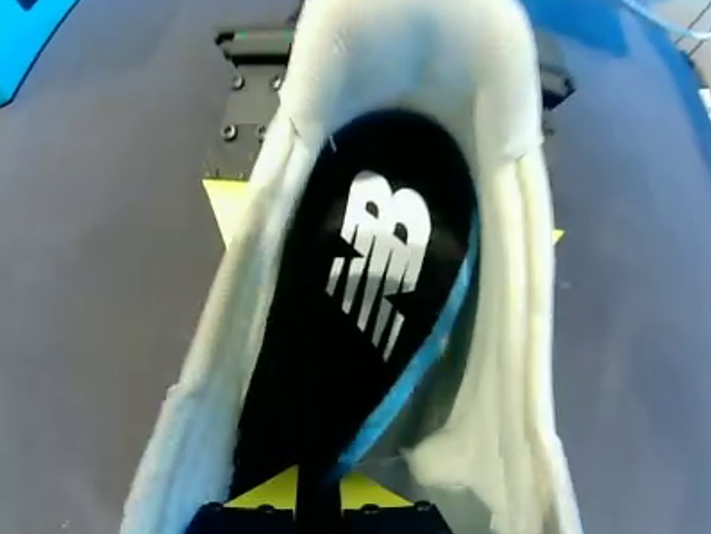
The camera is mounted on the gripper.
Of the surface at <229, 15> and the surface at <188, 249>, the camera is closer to the surface at <188, 249>.
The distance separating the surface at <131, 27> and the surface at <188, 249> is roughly 20.9 centimeters.
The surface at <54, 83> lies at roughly 19.5 centimeters from the camera.
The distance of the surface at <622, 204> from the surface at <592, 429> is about 12.9 centimeters.
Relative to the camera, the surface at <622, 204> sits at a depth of 18.3 centimeters.
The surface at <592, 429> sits 14.8 centimeters from the camera.
